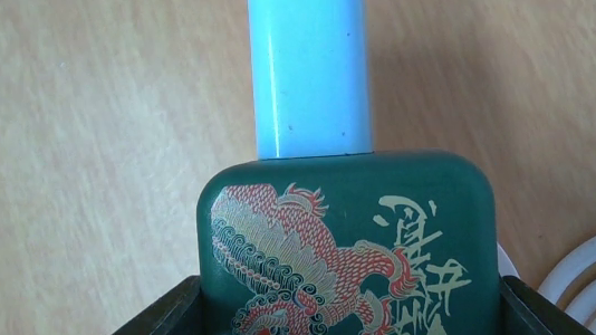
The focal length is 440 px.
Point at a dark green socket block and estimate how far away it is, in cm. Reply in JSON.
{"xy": [349, 269], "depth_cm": 7.8}
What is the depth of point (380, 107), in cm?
16.6
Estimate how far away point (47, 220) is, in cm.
17.9
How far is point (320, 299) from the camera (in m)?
0.078
